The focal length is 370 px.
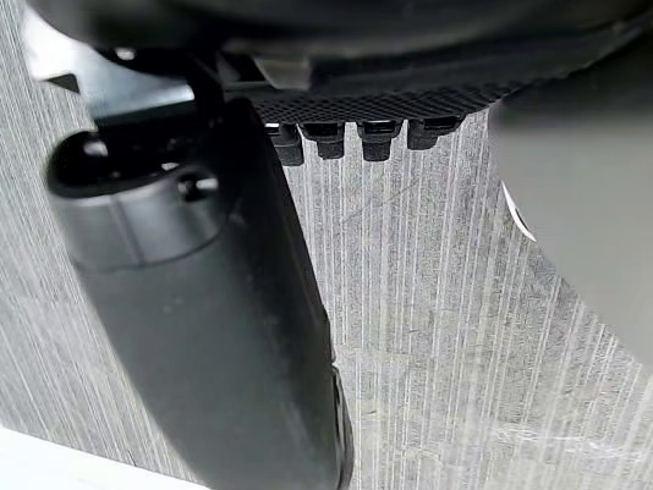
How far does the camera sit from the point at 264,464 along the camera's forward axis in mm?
75

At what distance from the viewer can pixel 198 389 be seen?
0.064 metres

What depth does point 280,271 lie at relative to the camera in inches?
2.53

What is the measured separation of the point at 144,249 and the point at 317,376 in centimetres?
4.0

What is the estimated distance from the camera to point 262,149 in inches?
2.53

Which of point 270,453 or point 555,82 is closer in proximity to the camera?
point 270,453

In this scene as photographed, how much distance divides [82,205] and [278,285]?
0.030 metres

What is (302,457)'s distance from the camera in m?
0.075

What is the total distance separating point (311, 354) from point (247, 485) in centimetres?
3.2

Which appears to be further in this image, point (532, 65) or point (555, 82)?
point (555, 82)

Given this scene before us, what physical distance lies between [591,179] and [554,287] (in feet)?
2.077

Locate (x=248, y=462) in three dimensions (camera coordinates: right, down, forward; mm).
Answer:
(-15, 43, 74)

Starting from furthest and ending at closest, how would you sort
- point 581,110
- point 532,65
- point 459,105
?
point 581,110 → point 459,105 → point 532,65

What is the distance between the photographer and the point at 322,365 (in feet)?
0.245

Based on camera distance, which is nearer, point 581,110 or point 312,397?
point 312,397

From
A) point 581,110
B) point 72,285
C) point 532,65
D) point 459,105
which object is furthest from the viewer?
point 72,285

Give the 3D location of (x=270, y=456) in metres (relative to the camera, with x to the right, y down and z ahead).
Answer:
(-0.011, 0.041, 0.074)

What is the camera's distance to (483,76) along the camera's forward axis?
61mm

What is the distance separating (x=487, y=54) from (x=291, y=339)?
0.058 meters

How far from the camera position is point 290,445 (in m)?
0.073

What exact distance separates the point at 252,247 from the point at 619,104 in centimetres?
11.6

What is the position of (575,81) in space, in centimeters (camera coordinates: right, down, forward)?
(8.5, -5.6, 11.8)

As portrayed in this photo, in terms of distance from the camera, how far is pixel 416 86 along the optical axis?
6.5cm
